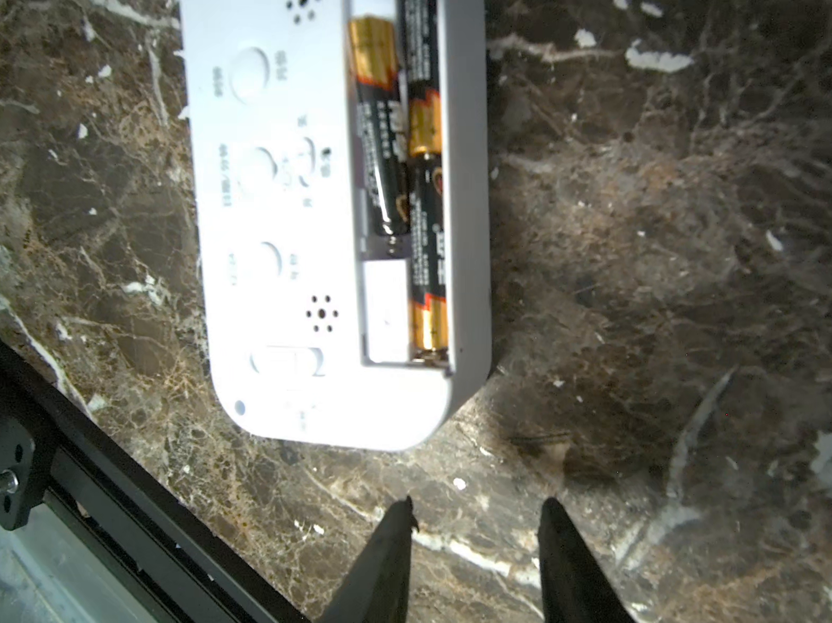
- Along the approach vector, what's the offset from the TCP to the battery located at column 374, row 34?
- Approximately 3.4 cm.
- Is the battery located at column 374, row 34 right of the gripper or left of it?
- Confirmed: left.
